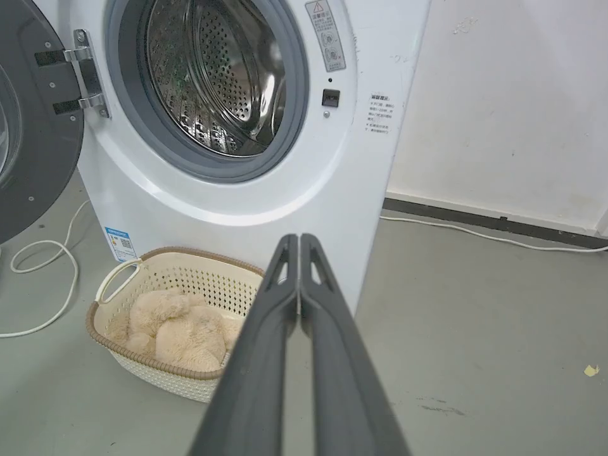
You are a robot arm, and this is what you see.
**Find the scuffed white wall. Give the pixel, then the depth in metres. If it isn't there, say skip.**
x=521, y=94, 0.780 meters

**How far is the surface at x=187, y=256 from me, looking through this camera, in metres? Reply in plain English.**
Approximately 0.633 meters.

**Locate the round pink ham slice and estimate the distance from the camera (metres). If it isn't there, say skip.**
skip

**distance camera the surface at x=76, y=37
[metres] Reply in plain English.**
Roughly 0.459 meters from the viewpoint.

